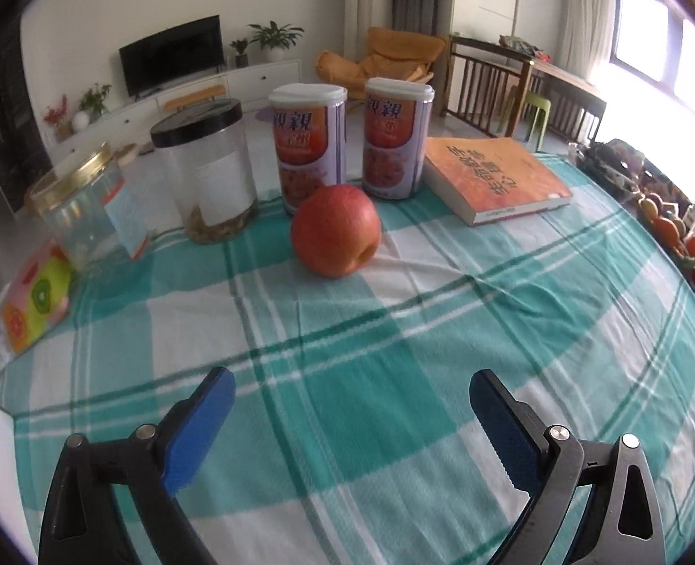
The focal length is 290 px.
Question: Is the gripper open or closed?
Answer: Open

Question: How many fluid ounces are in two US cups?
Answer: Two US cups contain 16 US fluid ounces.

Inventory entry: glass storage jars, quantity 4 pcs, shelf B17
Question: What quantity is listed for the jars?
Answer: The listed quantity is 4 pcs.

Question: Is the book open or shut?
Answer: Shut

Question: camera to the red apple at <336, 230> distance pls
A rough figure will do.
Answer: The distance between the camera and the red apple at <336, 230> comes out to 19 cm.

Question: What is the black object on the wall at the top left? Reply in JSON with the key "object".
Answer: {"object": "television"}

